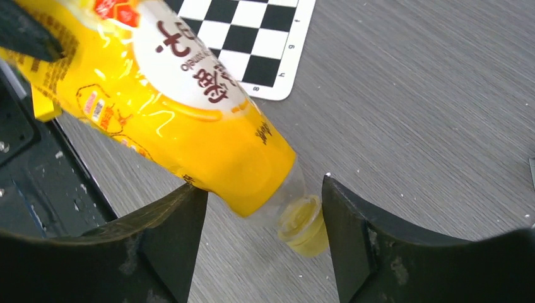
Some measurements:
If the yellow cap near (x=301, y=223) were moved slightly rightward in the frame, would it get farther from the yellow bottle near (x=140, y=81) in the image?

Yes

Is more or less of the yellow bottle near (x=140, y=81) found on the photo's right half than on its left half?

Less

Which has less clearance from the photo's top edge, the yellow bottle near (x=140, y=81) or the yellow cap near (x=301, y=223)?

The yellow bottle

